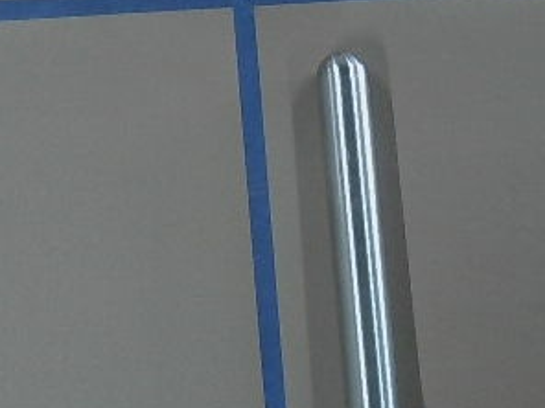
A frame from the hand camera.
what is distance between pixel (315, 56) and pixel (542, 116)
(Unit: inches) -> Approximately 4.4 in.
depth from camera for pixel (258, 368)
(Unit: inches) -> Approximately 15.8 in.
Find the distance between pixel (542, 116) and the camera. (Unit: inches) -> Approximately 15.9 in.
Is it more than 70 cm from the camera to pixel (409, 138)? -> No.
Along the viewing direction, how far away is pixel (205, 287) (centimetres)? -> Approximately 40.2 cm.
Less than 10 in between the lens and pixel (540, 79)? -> No.
